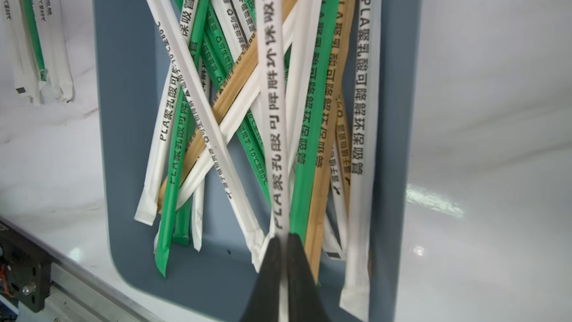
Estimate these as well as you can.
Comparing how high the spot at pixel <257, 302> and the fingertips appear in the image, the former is lower.
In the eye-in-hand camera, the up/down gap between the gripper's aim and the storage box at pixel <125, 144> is 1.0 cm up.
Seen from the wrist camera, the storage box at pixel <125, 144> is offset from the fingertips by 11.4 cm left.
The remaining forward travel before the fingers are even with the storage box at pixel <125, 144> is 7.4 cm.
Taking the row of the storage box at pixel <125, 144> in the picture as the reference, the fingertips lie below it.
